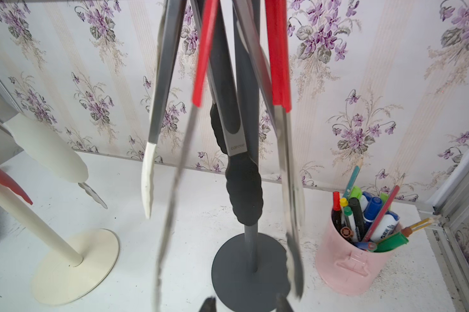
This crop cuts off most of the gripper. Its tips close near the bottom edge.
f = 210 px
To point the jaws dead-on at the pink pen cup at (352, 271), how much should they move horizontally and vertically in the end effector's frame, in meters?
0.147 m to the right / 0.140 m down
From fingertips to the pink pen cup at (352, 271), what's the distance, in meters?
0.253 m
